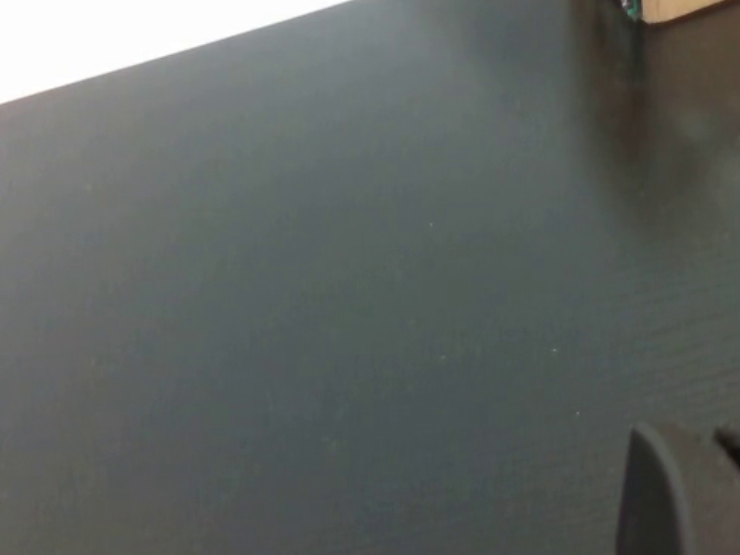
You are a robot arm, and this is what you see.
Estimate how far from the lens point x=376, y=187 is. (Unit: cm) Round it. 42 cm
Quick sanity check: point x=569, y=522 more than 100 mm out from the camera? yes
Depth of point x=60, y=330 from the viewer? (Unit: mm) 404 mm
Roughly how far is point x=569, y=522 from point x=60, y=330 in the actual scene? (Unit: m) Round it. 0.24 m
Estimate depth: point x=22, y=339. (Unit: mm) 408 mm
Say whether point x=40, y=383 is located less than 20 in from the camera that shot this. yes
